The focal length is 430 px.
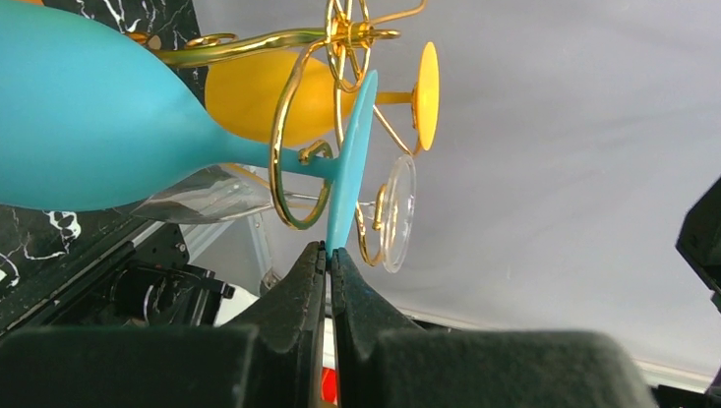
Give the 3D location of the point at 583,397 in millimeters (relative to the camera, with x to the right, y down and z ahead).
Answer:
(16, 14, 32)

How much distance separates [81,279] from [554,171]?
56.5 cm

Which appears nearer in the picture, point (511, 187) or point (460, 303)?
point (511, 187)

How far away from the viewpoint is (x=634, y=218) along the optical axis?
0.549 meters

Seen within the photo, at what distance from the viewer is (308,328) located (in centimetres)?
7.7

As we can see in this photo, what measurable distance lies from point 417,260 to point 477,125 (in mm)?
246

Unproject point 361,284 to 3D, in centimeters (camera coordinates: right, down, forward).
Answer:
(0.0, 2.0, 10.5)

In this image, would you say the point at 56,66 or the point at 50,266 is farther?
the point at 50,266

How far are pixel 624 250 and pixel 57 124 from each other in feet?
2.074

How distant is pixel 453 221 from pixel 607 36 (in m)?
0.293

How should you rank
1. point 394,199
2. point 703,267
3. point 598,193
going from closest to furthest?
point 703,267
point 394,199
point 598,193

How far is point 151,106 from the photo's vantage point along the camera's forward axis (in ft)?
0.467

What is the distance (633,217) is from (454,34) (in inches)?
12.57

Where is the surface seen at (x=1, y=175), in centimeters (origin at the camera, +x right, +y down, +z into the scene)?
(-12.0, -1.0, 13.3)

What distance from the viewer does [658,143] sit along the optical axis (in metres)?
0.498

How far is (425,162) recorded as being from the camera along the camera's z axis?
0.597 metres

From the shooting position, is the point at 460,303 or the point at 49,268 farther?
the point at 460,303

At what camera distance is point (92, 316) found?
17.38 inches

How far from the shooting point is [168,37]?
0.505 metres

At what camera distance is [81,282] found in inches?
16.91

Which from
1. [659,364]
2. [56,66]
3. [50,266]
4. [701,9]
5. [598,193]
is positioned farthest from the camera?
[659,364]

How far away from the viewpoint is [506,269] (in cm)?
64.8

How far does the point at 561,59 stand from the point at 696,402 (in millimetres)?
350
